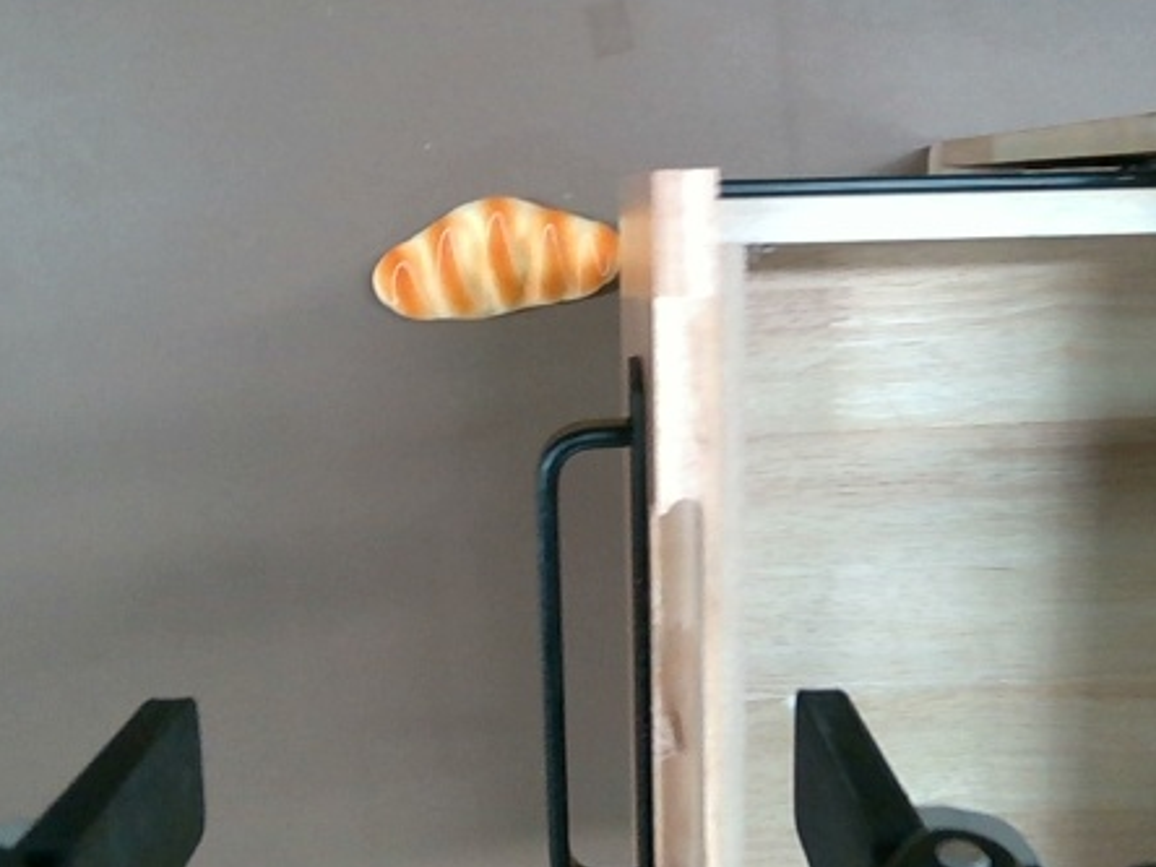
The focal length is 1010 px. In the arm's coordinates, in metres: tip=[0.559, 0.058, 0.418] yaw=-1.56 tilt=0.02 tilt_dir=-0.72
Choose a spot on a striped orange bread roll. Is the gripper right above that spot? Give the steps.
Striped orange bread roll: pixel (501, 253)
Going straight down, the gripper lands at: (529, 322)
Error right in the picture ≈ -0.014 m
Error up in the picture ≈ 0.041 m
Picture right, in the arm's axes = (cos(yaw), sin(yaw)) = (cos(-1.56), sin(-1.56)) = (0.011, -1.000)
Picture up, in the arm's axes = (-sin(yaw), cos(yaw)) = (1.000, 0.011)
Move = error right × picture right + error up × picture up = -0.014 × (0.011, -1.000) + 0.041 × (1.000, 0.011) = (0.041, 0.014) m
New position = tip + move = (0.559, 0.058) + (0.041, 0.014) = (0.600, 0.072) m
Distance to move = √(0.041² + 0.014²) = 0.043 m
Lined up (within 0.02 m)? 0.043 ≥ 0.02, so no
